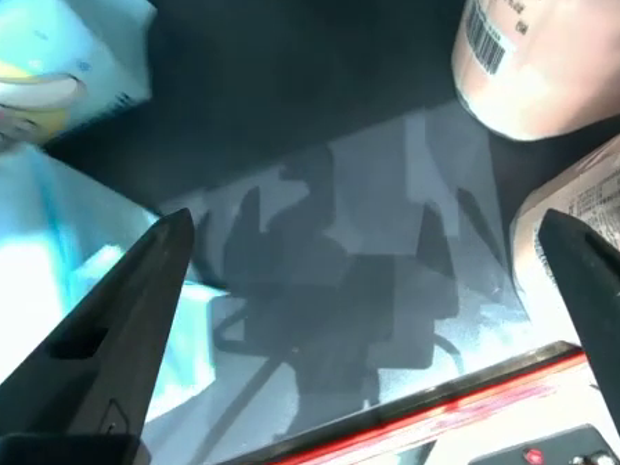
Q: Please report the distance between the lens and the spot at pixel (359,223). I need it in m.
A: 0.23 m from the camera.
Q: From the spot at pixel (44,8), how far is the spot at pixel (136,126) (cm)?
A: Straight line: 8 cm.
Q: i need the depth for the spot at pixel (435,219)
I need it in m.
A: Approximately 0.23 m.
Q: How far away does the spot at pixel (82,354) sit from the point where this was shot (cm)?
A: I'd estimate 9 cm.
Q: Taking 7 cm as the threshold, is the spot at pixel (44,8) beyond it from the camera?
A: yes
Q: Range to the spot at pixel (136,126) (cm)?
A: 26 cm.
